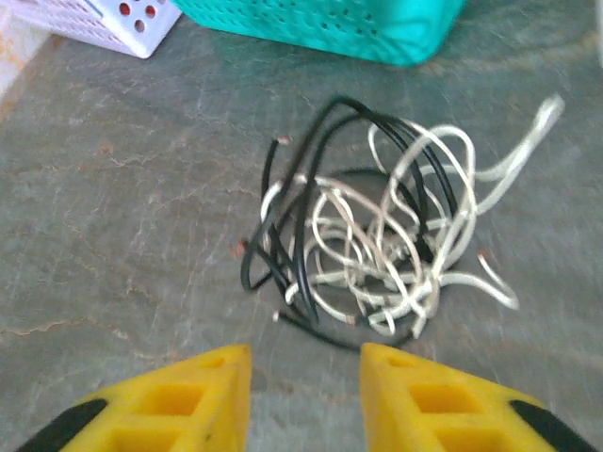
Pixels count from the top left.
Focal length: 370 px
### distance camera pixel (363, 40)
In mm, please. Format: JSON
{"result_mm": 189}

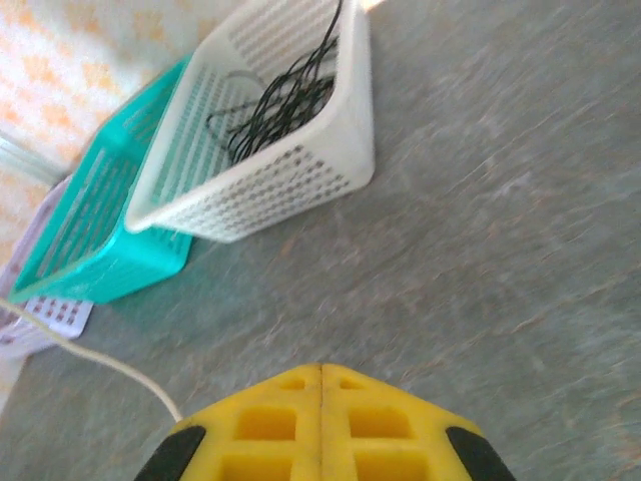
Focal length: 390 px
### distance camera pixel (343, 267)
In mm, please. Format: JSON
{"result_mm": 327}

